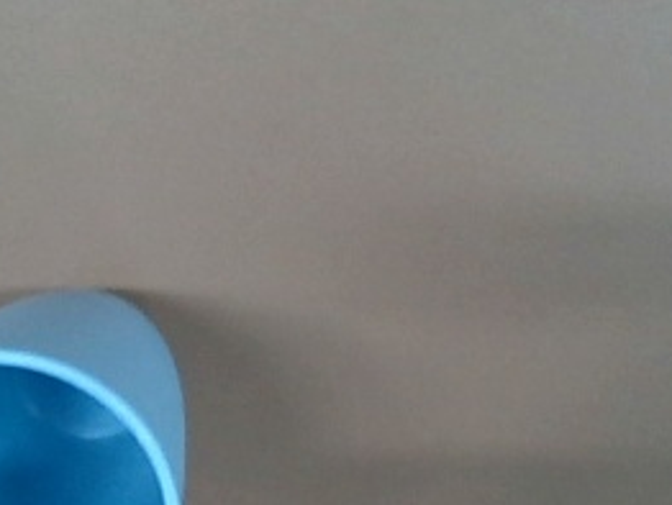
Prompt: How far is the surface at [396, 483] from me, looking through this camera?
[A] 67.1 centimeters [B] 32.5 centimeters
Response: [B]

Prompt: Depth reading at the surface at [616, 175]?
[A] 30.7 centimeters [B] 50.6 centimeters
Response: [A]

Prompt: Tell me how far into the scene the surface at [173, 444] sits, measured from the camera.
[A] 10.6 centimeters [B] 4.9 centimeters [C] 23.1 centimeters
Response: [C]

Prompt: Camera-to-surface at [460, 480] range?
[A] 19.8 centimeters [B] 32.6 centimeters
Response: [B]

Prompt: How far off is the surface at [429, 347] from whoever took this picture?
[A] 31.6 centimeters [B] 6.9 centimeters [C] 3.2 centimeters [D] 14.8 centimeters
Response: [A]

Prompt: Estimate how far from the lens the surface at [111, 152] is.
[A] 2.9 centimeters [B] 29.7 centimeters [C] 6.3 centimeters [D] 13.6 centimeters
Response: [B]

